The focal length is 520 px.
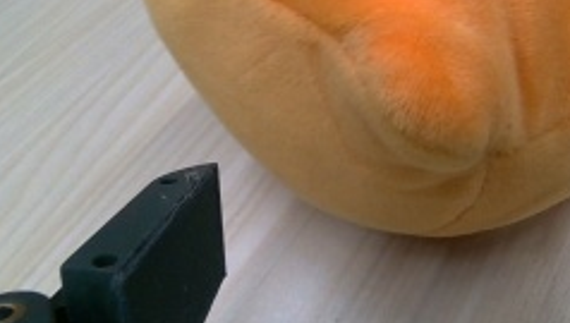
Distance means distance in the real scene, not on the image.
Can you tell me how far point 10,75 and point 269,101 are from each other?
18.9cm

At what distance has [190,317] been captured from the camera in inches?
3.60

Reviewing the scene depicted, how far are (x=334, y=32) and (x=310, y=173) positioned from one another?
3.8cm

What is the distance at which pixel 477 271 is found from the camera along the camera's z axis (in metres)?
0.131

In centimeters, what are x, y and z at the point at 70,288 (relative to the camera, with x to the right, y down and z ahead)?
(-2.7, 1.6, 7.0)

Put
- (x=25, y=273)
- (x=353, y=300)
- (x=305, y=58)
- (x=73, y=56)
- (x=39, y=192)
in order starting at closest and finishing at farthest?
(x=305, y=58) → (x=353, y=300) → (x=25, y=273) → (x=39, y=192) → (x=73, y=56)

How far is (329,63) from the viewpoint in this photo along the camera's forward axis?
0.333 feet

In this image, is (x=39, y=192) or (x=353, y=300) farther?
(x=39, y=192)

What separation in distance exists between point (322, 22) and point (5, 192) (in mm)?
159

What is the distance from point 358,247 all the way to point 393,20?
0.244ft

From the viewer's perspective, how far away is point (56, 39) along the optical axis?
27.2cm

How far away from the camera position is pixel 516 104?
9.5cm

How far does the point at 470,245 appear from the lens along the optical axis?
0.136m

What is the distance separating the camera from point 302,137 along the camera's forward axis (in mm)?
119

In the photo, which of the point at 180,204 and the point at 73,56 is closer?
the point at 180,204

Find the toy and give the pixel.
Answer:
[422,39]

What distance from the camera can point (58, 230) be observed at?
0.620ft

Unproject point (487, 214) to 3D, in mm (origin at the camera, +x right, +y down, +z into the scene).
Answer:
(46, 12, 113)
